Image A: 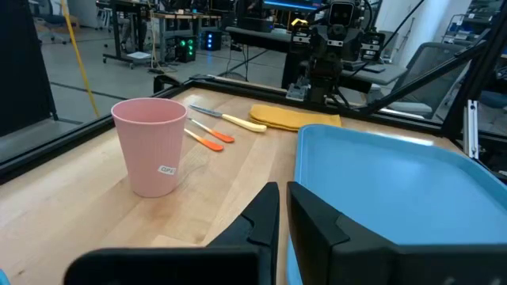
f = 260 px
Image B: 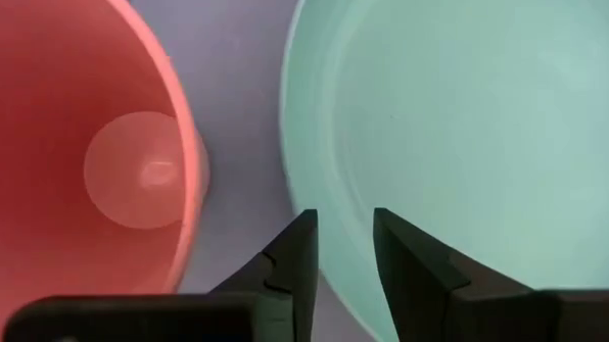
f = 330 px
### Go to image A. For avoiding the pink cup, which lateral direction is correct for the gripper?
right

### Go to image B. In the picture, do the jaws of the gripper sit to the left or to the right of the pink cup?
right

